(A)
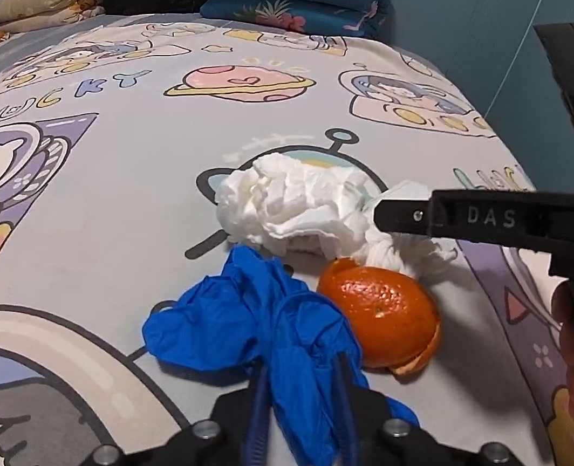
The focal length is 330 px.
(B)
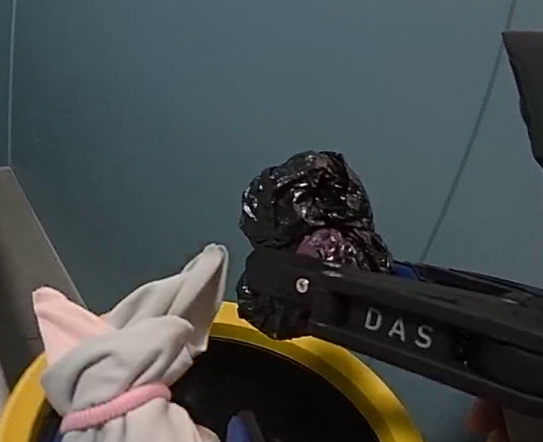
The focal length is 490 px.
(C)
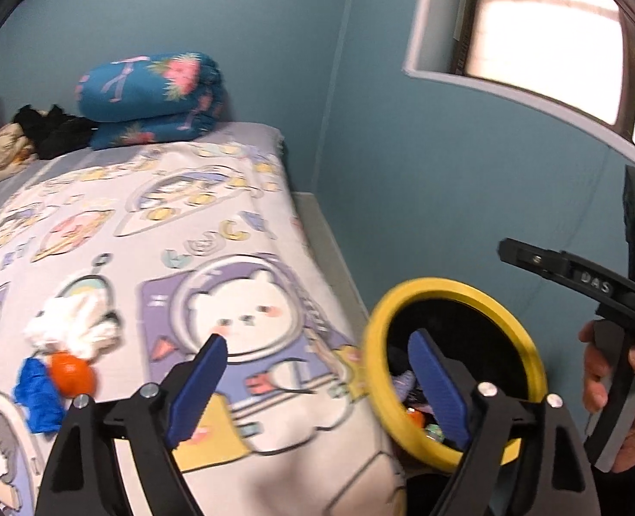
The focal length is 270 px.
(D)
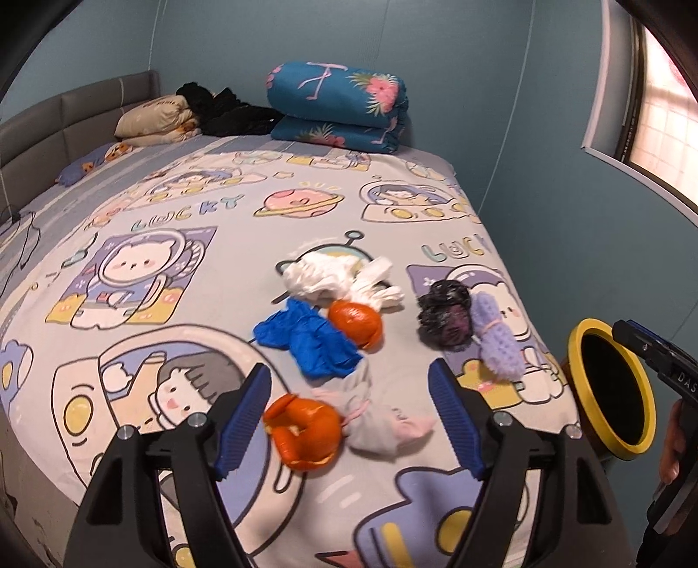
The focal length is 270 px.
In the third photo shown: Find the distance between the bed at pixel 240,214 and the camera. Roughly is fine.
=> The z-distance from the camera to the bed at pixel 240,214 is 0.45 m.
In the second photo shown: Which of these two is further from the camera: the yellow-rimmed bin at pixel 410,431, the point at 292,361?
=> Seen from the camera, of the yellow-rimmed bin at pixel 410,431 and the point at 292,361 the further one is the point at 292,361.
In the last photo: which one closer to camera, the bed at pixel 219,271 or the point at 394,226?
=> Between the bed at pixel 219,271 and the point at 394,226, the one that comes first in depth is the bed at pixel 219,271.
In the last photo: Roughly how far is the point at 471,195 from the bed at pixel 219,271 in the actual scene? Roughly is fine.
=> A string stretched from the point at 471,195 to the bed at pixel 219,271 would measure 1.69 m.
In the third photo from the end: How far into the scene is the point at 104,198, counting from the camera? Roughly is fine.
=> Seen from the camera, the point at 104,198 lies at a depth of 0.91 m.
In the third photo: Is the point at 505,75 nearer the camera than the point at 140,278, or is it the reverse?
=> When the point at 505,75 and the point at 140,278 are compared by distance to the camera, the closer is the point at 140,278.
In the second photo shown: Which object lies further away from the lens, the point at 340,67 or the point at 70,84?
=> Depth comparison of the point at 340,67 and the point at 70,84: the farther is the point at 70,84.
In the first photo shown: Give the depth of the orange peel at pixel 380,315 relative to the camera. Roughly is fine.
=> Seen from the camera, the orange peel at pixel 380,315 lies at a depth of 0.14 m.
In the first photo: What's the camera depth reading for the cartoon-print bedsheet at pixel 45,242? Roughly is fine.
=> The depth of the cartoon-print bedsheet at pixel 45,242 is 0.16 m.
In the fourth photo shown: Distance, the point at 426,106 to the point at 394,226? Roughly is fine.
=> The point at 426,106 and the point at 394,226 are 1.30 m apart.
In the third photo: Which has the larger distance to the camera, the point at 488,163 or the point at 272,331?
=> Depth comparison of the point at 488,163 and the point at 272,331: the farther is the point at 488,163.
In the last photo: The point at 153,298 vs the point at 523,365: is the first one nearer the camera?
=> no
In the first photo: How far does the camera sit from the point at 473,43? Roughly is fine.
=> The point at 473,43 sits 1.17 m from the camera.
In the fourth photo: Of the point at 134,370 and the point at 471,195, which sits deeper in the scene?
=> Measured from the camera, the farther of the point at 134,370 and the point at 471,195 is the point at 471,195.
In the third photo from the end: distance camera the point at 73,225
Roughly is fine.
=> Seen from the camera, the point at 73,225 lies at a depth of 1.08 m.
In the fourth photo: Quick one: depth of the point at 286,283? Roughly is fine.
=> Measured from the camera, the point at 286,283 is 0.31 m away.
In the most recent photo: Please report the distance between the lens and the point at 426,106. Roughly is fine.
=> The photo places the point at 426,106 at a depth of 1.24 m.
